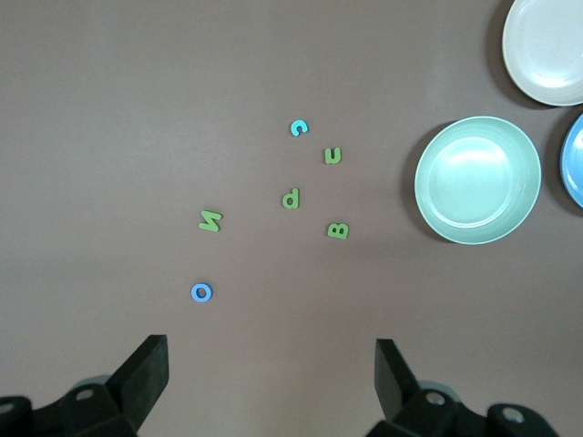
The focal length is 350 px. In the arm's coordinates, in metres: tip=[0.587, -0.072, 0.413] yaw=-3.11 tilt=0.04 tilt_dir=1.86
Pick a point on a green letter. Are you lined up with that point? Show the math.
Green letter: pixel (209, 216)
Going straight down, the gripper lands at: (285, 229)
Error right in the image ≈ -0.121 m
Error up in the image ≈ 0.025 m
Image right, in the arm's axes = (cos(yaw), sin(yaw)) = (cos(-3.11), sin(-3.11)) = (-1.000, -0.032)
Image up, in the arm's axes = (-sin(yaw), cos(yaw)) = (0.032, -1.000)
Move = error right × image right + error up × image up = -0.121 × (-1.000, -0.032) + 0.025 × (0.032, -1.000) = (0.122, -0.021) m
Goal = tip + move = (0.587, -0.072) + (0.122, -0.021) = (0.709, -0.093) m
Distance to move = √(0.122² + (-0.021)²) = 0.124 m
Lined up (within 0.02 m)? 0.124 ≥ 0.02, so no
